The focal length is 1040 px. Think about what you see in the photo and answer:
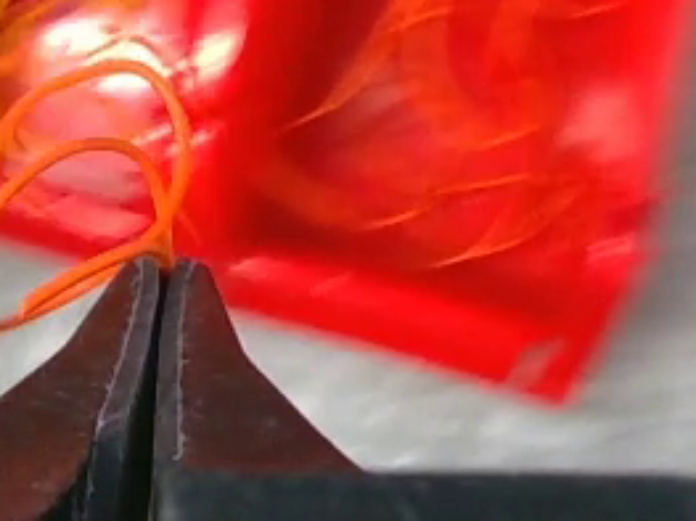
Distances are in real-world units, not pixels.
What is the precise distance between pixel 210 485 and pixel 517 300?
1.012ft

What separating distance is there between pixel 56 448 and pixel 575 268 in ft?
0.686

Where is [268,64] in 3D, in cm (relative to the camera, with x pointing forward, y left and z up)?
(30.1, 2.3, 5.7)

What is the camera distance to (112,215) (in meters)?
0.316

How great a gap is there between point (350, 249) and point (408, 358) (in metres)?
0.046

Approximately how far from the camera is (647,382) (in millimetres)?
342

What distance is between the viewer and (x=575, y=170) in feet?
1.108

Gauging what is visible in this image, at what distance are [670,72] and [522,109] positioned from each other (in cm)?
8.1

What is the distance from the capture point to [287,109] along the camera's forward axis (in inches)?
13.22

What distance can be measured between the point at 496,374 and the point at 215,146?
0.105m

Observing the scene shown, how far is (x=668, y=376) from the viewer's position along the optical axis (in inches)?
13.43

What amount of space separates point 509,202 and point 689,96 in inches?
2.53

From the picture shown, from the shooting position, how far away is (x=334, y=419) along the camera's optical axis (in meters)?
0.353

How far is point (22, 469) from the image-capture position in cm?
7.6

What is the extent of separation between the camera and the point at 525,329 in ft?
0.988

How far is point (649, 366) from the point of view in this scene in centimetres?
34.2

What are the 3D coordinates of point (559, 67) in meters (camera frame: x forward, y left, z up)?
(0.339, -0.067, 0.062)

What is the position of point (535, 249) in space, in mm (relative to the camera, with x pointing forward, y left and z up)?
(339, -58, 4)
